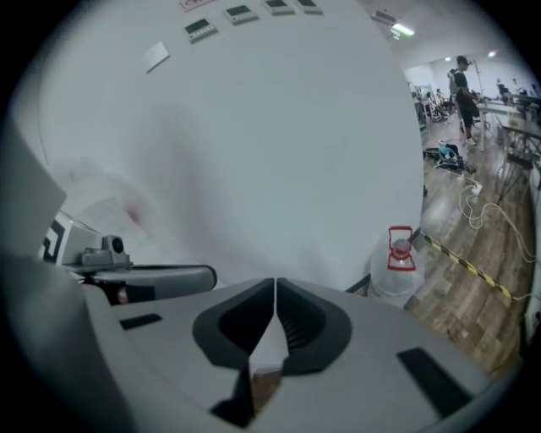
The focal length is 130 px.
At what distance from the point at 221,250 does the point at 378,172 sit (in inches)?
26.09

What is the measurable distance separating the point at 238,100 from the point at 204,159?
0.578ft

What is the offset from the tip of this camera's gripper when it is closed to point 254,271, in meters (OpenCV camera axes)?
(-0.064, 0.166, 0.366)

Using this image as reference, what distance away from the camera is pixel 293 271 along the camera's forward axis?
1.701 ft

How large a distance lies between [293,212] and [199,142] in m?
0.337

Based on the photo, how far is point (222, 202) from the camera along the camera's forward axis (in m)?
0.346

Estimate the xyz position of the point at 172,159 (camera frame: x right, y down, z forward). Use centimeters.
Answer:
(-26.8, -15.0, 27.0)

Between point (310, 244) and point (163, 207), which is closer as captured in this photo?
point (163, 207)

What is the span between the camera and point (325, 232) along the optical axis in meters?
0.468

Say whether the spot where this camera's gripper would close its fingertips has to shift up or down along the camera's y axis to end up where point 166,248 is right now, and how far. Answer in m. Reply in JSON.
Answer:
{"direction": "down", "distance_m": 0.058}

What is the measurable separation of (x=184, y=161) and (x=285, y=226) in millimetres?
354

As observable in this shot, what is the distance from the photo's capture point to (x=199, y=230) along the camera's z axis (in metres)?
0.363

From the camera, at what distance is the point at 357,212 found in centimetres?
46.6

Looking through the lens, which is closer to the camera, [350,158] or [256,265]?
[350,158]

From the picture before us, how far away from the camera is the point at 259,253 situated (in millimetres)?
443

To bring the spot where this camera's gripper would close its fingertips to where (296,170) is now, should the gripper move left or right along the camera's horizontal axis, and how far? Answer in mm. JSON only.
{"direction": "right", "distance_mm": 74}

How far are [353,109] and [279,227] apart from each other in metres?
0.468

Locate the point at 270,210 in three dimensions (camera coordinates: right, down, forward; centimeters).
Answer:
(-0.9, -1.8, 38.5)

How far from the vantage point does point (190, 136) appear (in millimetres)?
260

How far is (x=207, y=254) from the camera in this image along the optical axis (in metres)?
0.401

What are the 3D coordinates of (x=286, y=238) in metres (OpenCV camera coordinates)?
(0.049, 0.077, 0.440)

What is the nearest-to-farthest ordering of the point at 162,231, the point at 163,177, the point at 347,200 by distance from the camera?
the point at 163,177 < the point at 162,231 < the point at 347,200

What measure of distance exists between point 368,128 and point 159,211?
740 millimetres

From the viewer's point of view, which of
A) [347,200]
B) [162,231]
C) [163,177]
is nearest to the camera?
[163,177]

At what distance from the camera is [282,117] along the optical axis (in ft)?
0.938

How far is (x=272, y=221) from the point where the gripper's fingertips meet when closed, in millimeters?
300
